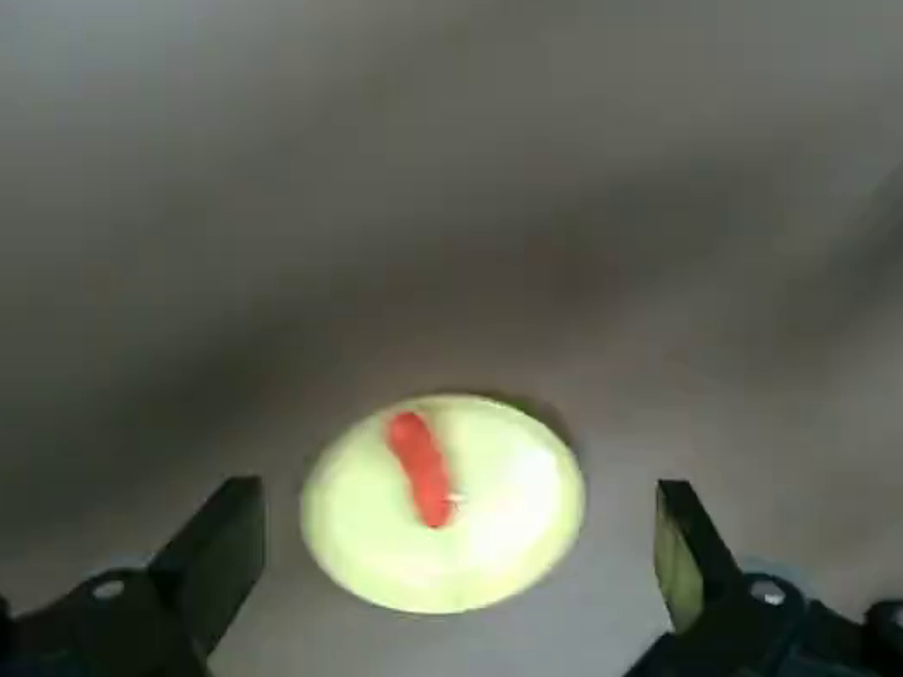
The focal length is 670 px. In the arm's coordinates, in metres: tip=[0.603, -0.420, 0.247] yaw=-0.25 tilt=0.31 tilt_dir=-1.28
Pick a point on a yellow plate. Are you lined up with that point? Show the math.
Yellow plate: pixel (488, 531)
Spot straight below the gripper: (420, 199)
Offset right in the image ≈ 0.034 m
Offset up in the image ≈ -0.246 m
Image right, in the arm's axes = (cos(yaw), sin(yaw)) = (cos(-0.25), sin(-0.25)) = (0.969, -0.247)
Image up, in the arm's axes = (-sin(yaw), cos(yaw)) = (0.247, 0.969)
Move = offset right × image right + offset up × image up = 0.034 × (0.969, -0.247) + (-0.246) × (0.247, 0.969) = (-0.028, -0.247) m
Target = tip + move = (0.603, -0.420) + (-0.028, -0.247) = (0.575, -0.667) m
Length of the move = √((-0.028)² + (-0.247)²) = 0.249 m
Lined up (within 0.02 m)? 0.249 ≥ 0.02, so no
